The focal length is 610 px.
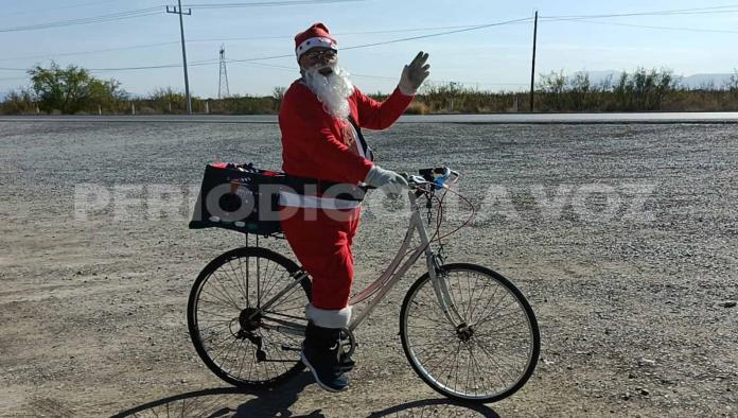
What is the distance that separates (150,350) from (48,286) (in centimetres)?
194

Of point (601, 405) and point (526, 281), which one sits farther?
point (526, 281)

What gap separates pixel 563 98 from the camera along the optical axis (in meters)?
33.9

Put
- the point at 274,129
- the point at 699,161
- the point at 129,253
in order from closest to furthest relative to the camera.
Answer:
the point at 129,253, the point at 699,161, the point at 274,129

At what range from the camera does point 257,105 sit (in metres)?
41.2

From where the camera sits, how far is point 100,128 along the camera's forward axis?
1037 inches

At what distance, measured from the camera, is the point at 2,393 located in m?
3.55

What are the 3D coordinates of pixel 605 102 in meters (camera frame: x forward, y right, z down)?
(31.47, 12.32, -5.54)

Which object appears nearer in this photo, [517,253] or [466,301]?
[466,301]

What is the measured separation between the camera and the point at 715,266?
548 centimetres

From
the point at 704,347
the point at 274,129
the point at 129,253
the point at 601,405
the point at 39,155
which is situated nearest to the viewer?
the point at 601,405

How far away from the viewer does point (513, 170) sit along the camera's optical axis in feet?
37.4

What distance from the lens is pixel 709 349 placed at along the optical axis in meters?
3.87

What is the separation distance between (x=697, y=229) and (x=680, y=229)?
0.57 ft

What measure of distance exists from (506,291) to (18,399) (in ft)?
9.28

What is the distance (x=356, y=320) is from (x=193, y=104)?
47.4 meters

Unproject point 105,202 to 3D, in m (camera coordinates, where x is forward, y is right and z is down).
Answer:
(9.48, -4.13, -0.11)

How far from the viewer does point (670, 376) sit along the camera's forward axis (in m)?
3.56

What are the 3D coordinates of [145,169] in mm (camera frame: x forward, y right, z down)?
(13359, -4927, -878)

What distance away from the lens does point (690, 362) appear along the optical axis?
371 centimetres

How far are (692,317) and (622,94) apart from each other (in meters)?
29.9

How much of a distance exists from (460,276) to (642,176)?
8283 mm

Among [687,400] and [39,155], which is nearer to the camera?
[687,400]
